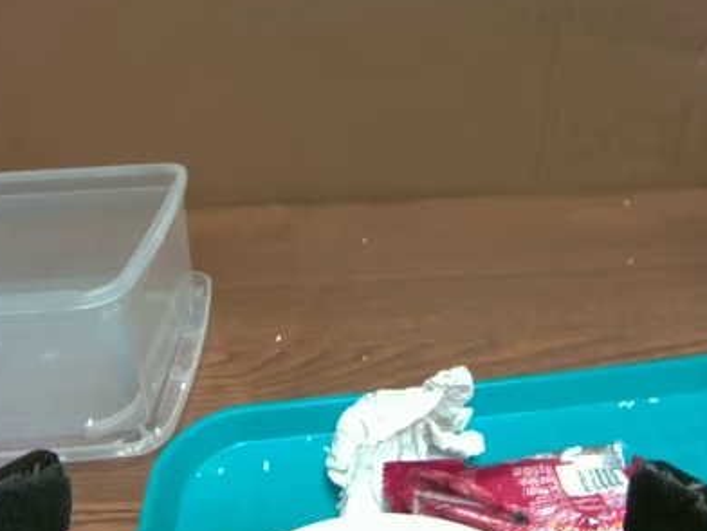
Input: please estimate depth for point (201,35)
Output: Roughly 0.539 m from the viewpoint.
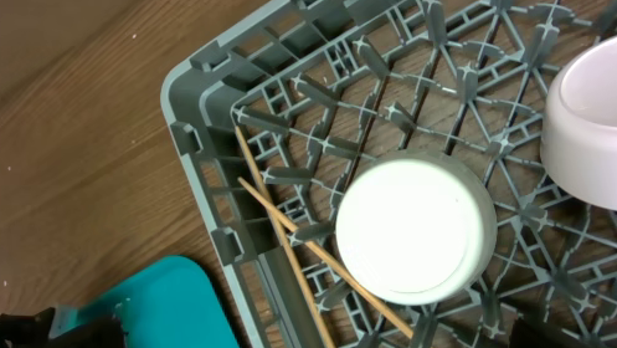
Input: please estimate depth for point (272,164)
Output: Roughly 0.399 m from the viewpoint.
